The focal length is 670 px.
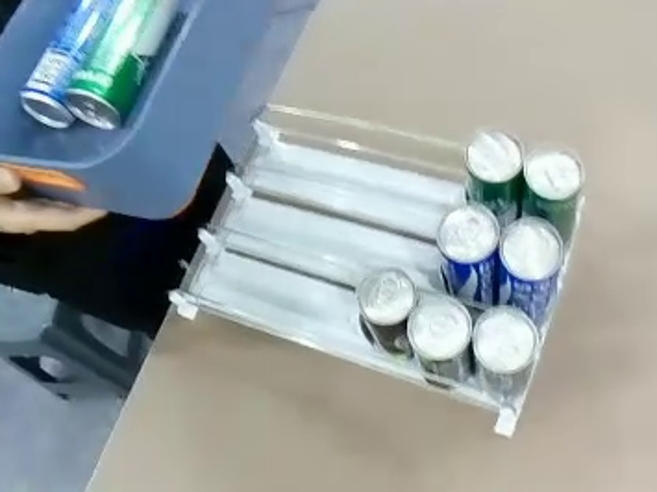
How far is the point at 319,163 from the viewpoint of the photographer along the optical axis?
0.765 m

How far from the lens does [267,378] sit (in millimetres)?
677

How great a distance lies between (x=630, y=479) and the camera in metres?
0.555

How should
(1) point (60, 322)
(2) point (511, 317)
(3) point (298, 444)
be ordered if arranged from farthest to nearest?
1. (1) point (60, 322)
2. (3) point (298, 444)
3. (2) point (511, 317)

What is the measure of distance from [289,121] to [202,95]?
0.352m

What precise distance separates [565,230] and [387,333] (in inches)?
7.72

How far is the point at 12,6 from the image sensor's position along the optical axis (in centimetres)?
55.2

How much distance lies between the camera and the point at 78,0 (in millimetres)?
547

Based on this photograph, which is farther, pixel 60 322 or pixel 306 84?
pixel 60 322

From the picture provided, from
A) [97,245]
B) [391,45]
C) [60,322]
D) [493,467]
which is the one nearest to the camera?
[493,467]

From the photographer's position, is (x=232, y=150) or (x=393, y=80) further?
(x=232, y=150)

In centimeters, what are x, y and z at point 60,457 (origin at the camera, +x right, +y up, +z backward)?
(-72.7, -57.4, -164.3)

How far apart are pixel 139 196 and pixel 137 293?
422 millimetres

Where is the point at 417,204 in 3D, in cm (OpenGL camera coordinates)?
(9.6, 4.6, -71.5)

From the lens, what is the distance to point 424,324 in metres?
0.534

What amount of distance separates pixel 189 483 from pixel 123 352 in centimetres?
104.0

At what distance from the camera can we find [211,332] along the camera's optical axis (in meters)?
0.713

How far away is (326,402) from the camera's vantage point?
2.141ft

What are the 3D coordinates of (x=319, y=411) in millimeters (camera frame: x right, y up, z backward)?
(-8, -164, -649)

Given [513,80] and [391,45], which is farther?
[391,45]

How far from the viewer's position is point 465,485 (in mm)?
589

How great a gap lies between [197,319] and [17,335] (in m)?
0.826

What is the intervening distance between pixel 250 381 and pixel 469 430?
23.0cm
